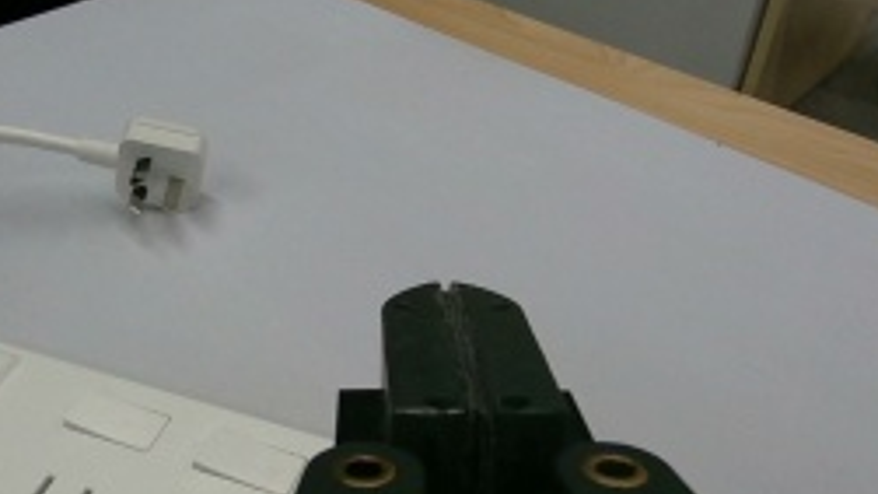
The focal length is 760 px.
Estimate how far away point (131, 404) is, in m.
0.227
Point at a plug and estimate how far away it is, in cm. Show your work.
Position in the image: (162, 148)
Edge pixels: (160, 120), (160, 208)
Size in pixels = 208 - 120 = 88 px
Physical size ≈ 3.7 cm
Depth = focal length · physical size / size in pixels = 760 · 3.7 / 88 = 32.0 cm
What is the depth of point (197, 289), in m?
0.302
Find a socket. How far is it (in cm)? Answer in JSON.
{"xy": [29, 474], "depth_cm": 21.1}
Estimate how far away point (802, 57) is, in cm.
144.9
